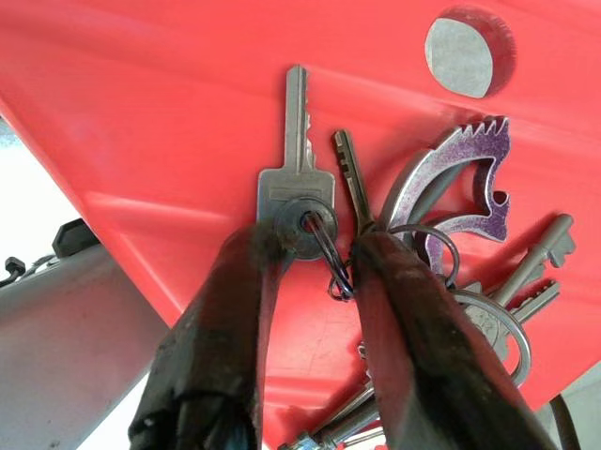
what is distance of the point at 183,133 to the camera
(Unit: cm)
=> 9.9 centimetres
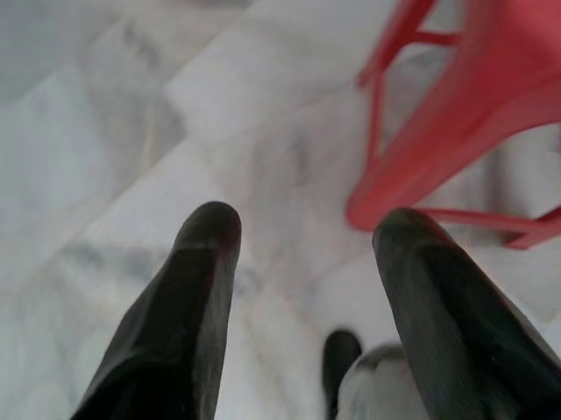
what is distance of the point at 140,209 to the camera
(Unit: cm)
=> 65.6 centimetres
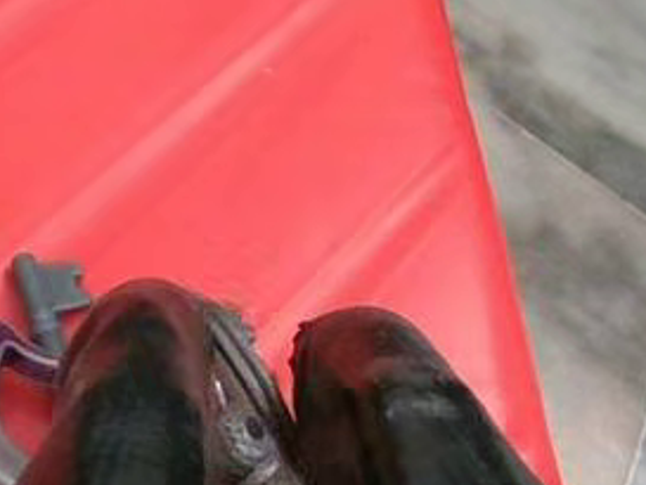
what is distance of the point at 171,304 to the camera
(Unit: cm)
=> 9.4 centimetres
